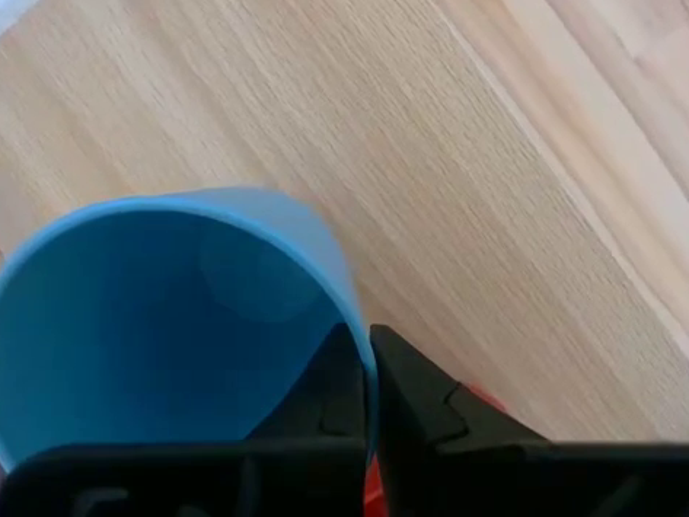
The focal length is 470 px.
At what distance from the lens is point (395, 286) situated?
0.194m

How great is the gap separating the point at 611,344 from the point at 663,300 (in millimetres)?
192

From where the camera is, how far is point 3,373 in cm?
9.3

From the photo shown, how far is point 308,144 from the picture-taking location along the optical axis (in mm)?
194

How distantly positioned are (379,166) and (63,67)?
14.3 cm

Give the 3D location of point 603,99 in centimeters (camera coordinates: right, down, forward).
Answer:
(18.0, -11.1, 33.3)

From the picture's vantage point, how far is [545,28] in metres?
0.332

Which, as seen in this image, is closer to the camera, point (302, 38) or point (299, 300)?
point (299, 300)

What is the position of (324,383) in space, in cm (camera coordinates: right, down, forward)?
(-0.3, 2.0, 7.4)

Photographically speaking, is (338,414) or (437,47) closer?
(338,414)

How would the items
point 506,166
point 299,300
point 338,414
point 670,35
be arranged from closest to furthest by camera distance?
point 338,414
point 299,300
point 506,166
point 670,35

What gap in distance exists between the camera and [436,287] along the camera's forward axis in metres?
0.192

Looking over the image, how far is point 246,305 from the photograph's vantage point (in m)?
0.172

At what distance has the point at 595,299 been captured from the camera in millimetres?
190

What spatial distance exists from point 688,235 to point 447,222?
246mm

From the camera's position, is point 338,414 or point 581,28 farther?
point 581,28

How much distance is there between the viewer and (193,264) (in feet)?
0.538

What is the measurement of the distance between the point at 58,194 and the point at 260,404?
0.137 metres

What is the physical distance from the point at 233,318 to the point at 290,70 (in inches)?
4.07

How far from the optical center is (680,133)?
0.333 m

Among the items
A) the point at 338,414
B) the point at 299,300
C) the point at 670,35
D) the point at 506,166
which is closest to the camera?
the point at 338,414

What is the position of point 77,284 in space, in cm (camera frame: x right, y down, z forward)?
(-6.5, 0.6, 11.3)

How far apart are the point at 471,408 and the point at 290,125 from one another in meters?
0.153
